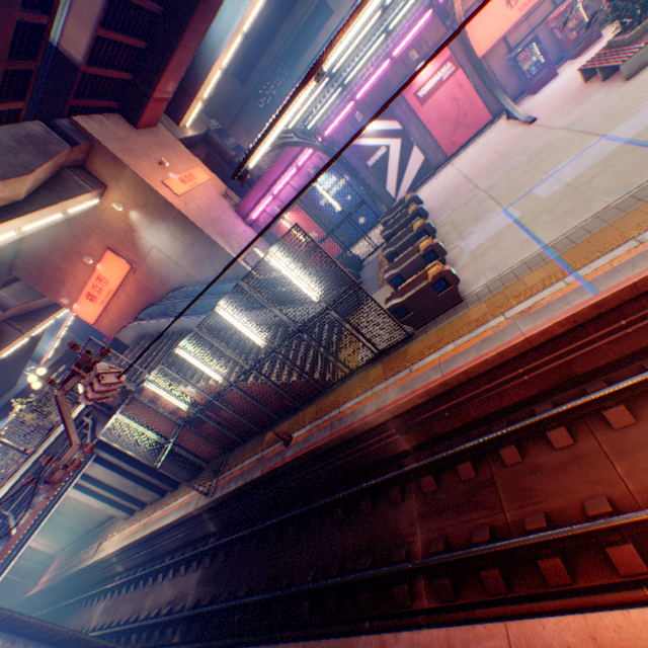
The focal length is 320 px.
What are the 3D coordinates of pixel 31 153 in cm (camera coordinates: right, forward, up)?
(-1192, 1322, 696)

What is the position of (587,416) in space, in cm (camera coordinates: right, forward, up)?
(509, 625, -179)

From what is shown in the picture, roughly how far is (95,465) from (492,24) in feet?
93.4

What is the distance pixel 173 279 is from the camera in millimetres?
20172

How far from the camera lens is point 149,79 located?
56.5 feet

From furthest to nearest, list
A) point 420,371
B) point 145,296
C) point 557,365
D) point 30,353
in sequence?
point 30,353
point 145,296
point 420,371
point 557,365

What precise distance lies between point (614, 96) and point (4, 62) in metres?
18.8

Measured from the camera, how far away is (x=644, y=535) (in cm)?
473

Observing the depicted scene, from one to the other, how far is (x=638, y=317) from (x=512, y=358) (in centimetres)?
229

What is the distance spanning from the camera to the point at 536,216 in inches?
368

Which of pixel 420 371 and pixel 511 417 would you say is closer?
pixel 511 417

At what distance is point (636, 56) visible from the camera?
10016 mm

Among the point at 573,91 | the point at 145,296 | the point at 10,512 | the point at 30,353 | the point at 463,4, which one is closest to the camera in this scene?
the point at 10,512

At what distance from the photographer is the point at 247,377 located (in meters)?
12.8

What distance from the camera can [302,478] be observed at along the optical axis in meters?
10.9

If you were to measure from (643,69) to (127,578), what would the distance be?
29579 millimetres

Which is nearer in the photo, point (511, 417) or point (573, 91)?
point (511, 417)

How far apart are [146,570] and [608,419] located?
760 inches

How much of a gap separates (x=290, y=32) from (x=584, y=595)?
141 ft

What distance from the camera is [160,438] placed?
13.3 meters

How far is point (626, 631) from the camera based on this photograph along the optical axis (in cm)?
352

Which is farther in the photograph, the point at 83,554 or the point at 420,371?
the point at 83,554

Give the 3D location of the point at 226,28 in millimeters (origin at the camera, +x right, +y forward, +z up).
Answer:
(-5989, 19859, 18091)
